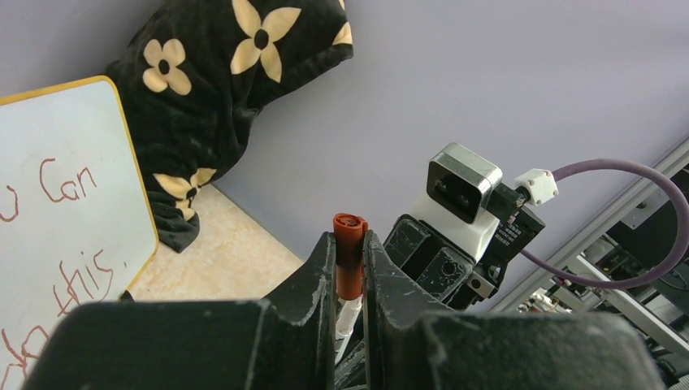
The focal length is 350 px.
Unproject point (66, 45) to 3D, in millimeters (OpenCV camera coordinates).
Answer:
(-545, -287, 666)

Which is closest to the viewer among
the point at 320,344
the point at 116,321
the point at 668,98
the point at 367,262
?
the point at 116,321

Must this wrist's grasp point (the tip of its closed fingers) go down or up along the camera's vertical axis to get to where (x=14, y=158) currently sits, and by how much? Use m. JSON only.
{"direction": "up", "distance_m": 0.053}

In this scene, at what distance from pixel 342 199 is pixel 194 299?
0.397 metres

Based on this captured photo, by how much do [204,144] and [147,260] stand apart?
0.238 metres

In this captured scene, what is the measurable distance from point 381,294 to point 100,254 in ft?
1.557

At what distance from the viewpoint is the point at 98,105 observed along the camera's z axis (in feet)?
1.428

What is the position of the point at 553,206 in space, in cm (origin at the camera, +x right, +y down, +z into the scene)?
(44.0, 2.5, 75.4)

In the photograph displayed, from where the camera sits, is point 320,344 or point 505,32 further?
point 505,32

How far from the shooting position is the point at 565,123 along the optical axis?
27.94 inches

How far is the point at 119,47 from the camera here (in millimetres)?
761

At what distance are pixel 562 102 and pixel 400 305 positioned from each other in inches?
30.54

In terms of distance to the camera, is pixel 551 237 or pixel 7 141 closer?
pixel 7 141

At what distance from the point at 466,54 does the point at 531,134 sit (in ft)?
0.700

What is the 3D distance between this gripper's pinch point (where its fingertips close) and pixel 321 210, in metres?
0.723

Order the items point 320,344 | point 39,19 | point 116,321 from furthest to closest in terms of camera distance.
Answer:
point 39,19
point 320,344
point 116,321

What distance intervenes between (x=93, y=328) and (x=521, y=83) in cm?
80.3

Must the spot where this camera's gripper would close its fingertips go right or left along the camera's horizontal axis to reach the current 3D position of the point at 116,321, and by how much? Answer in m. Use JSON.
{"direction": "left", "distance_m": 0.023}

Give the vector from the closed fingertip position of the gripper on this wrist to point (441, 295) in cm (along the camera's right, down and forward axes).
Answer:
(5.7, 4.3, 6.8)

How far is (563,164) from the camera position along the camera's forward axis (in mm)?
731

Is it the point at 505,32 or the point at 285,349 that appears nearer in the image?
the point at 285,349

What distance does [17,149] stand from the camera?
32.1cm

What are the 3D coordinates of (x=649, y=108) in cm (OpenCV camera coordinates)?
(58.1, -16.8, 67.3)

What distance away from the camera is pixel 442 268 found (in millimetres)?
220

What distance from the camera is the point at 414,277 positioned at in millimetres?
231

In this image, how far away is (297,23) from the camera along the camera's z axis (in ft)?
2.072

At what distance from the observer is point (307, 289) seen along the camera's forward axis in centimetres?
8.9
